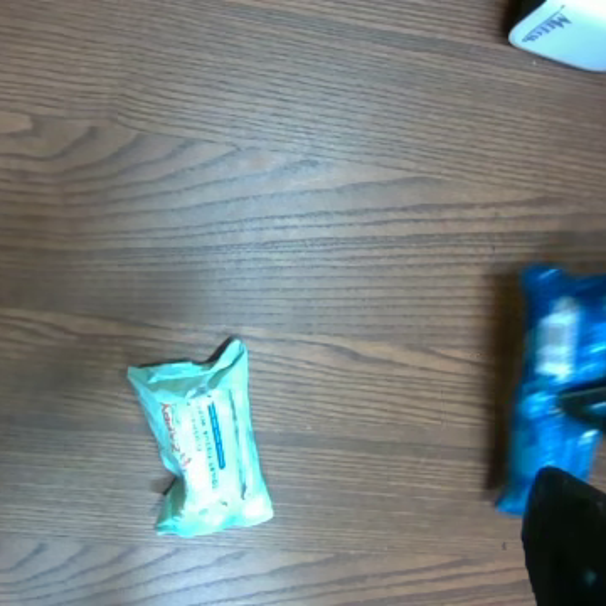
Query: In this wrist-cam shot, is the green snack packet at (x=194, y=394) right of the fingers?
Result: No.
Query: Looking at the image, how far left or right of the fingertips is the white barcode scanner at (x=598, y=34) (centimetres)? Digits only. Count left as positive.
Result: -23.2
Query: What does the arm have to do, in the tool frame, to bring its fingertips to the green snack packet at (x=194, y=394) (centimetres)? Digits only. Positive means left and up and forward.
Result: (+2.2, -13.3, +21.8)
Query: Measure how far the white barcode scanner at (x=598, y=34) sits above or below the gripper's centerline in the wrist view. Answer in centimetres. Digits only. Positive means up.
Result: +7.5
